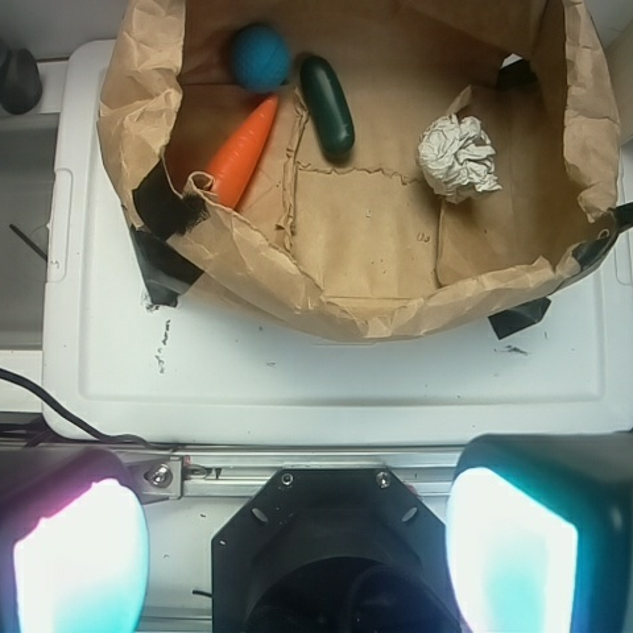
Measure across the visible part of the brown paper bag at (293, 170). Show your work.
Physical span ≈ 23.2 cm
Edge pixels: (107, 170), (617, 170)
Span in the image = 617 − 107 = 510 px
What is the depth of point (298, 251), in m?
0.29
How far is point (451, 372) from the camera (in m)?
0.28
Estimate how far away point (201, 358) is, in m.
0.29
